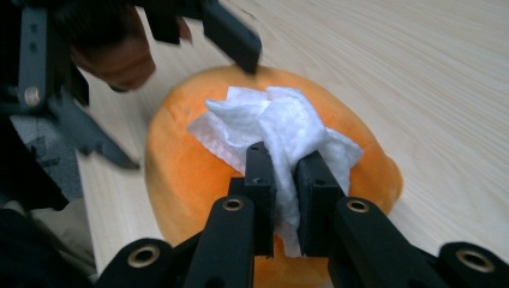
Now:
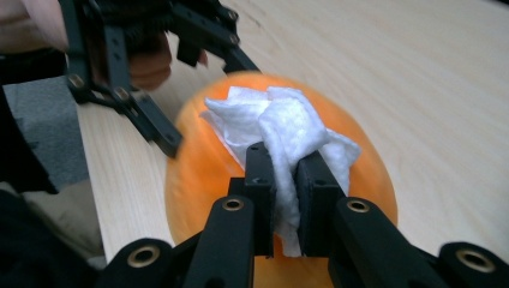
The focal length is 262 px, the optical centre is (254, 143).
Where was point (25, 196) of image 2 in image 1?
[32, 214]
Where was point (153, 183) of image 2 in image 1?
[146, 193]
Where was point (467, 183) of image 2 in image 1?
[496, 167]
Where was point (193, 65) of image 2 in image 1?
moved
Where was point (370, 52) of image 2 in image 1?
[373, 32]
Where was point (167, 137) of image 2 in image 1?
moved
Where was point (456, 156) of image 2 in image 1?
[480, 138]
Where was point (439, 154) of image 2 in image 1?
[460, 137]
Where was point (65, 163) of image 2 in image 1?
hidden
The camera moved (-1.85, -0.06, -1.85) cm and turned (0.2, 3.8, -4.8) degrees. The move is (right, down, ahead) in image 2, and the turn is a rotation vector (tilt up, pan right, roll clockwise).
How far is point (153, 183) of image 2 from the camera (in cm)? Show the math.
Same point in image 1: (146, 193)
Lens distortion: small
With the camera's turn undone = (146, 193) rotated by (-0.2, -3.8, 4.8) degrees = (121, 185)
Parallax in x = 121 - 153 = -32 px
Pixels from centre = 121 - 254 = -133 px
Depth = (focal length × move right - pixels from centre × move ahead) / parallax = (262 × (-1.85) - (-133) × (-1.85)) / (-32) = (-484.7 - 246.05) / (-32) = -730.75 / (-32) = 22.8 cm
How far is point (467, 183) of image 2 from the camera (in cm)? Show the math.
Same point in image 1: (496, 167)
Lens distortion: small
With the camera's turn undone = (496, 167) rotated by (-0.2, -3.8, 4.8) degrees = (463, 185)
Parallax in x = 463 - 467 = -4 px, too small to triangulate
Depth by eye ≈ 21.5 cm
